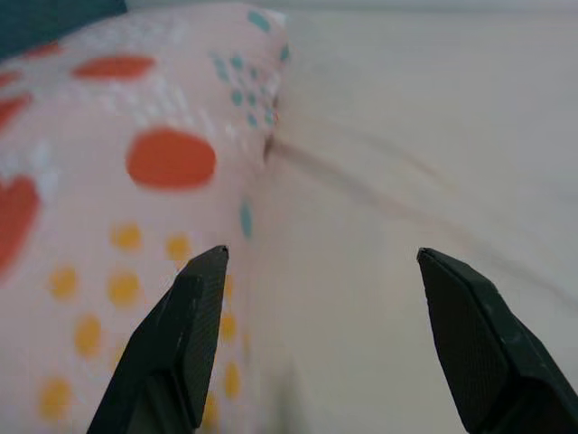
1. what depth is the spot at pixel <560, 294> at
29.5 cm
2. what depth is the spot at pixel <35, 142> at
21.7 cm
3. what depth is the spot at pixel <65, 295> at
16.7 cm
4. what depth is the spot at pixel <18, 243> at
17.7 cm
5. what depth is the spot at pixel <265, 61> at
42.4 cm
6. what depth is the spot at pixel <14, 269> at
17.0 cm
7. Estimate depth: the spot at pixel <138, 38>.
34.7 cm
